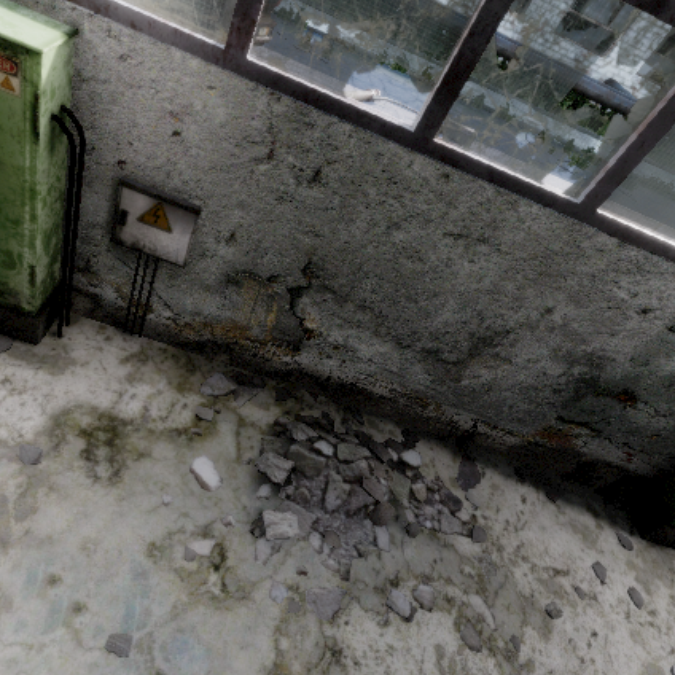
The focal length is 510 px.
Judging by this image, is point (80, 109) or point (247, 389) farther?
point (247, 389)

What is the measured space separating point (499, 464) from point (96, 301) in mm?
4436

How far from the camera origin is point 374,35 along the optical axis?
18.0 meters

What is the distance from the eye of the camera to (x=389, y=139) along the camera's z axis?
3.48 m

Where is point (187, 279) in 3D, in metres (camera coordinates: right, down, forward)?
(-1.31, -0.50, 4.28)

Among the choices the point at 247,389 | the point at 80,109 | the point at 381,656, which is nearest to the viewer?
the point at 80,109

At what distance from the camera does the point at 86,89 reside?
3232 millimetres

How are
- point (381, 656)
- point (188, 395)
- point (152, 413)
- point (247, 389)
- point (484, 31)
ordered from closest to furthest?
1. point (484, 31)
2. point (381, 656)
3. point (152, 413)
4. point (188, 395)
5. point (247, 389)

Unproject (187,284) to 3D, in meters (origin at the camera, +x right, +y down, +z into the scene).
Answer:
(-1.32, -0.47, 4.31)

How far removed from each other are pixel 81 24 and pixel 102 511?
324cm

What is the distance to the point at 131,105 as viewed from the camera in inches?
130

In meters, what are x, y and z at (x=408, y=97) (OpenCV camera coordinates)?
(1.90, -6.67, 14.32)

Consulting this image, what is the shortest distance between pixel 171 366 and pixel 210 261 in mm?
1163

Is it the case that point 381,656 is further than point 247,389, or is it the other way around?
point 247,389

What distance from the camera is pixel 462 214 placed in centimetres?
380

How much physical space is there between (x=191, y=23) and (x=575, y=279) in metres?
7.11

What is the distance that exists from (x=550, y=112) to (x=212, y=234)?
20113 mm

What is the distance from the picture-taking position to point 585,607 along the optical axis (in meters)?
4.88

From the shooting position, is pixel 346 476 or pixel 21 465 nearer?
pixel 21 465

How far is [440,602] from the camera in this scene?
14.0 feet

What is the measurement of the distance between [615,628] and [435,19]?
815 inches

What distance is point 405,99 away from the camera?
14087 mm

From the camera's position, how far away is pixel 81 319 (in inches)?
181
